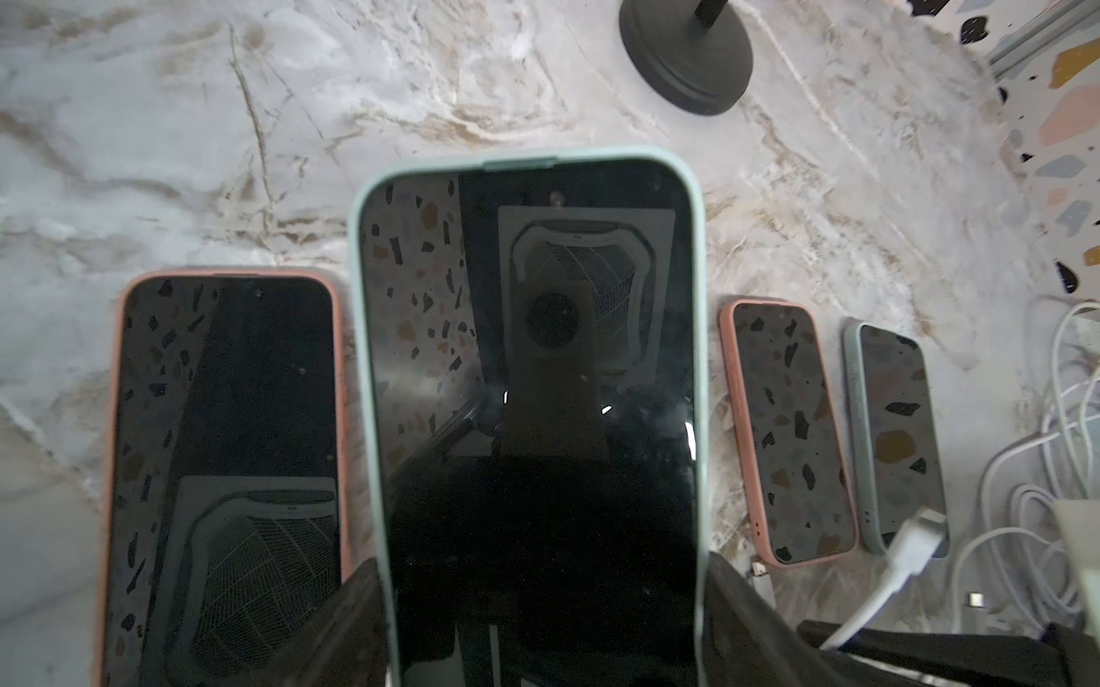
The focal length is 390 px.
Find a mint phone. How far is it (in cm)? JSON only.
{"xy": [498, 590], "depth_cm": 8.6}
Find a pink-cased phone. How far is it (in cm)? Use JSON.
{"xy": [785, 423], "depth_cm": 23.5}
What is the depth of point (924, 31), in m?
0.451
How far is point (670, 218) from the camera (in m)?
0.078
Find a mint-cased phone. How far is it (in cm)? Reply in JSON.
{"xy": [895, 456], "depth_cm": 26.0}
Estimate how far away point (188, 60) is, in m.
0.177
